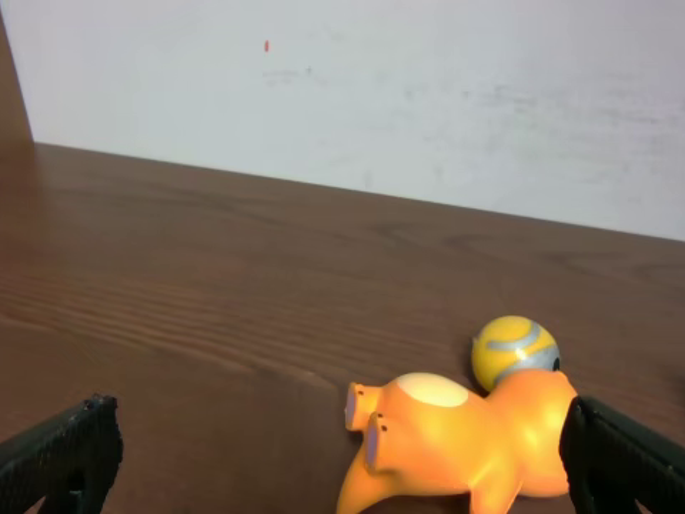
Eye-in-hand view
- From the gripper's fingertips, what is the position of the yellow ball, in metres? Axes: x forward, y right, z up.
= (0.206, 0.117, -0.022)
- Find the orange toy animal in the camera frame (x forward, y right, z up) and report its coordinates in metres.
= (0.220, 0.056, -0.088)
